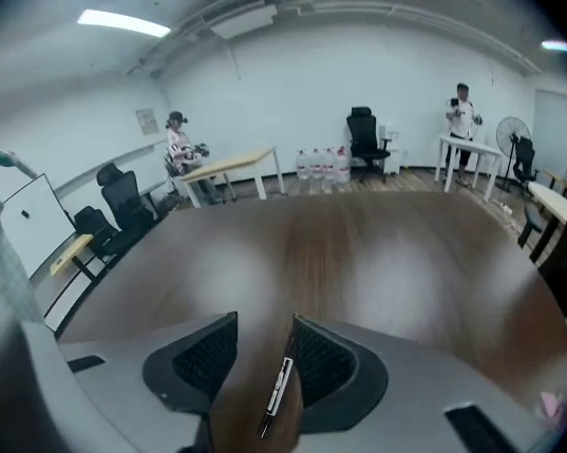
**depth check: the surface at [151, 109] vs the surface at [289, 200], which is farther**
the surface at [151, 109]

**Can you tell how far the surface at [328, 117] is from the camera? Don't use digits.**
two hundred fifty-two centimetres

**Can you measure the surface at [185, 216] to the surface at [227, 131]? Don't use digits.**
three hundred twelve centimetres

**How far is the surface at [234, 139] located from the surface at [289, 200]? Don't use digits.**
three hundred eighteen centimetres

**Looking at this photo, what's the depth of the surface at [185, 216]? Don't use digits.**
fifty-seven centimetres

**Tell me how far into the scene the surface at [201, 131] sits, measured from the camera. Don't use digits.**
two hundred ninety-six centimetres

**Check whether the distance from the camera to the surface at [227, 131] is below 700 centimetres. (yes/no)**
yes

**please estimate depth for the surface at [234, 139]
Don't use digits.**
three hundred centimetres

